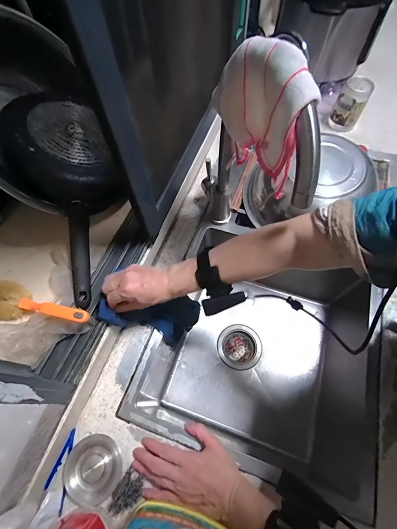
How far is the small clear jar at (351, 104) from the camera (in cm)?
74.8
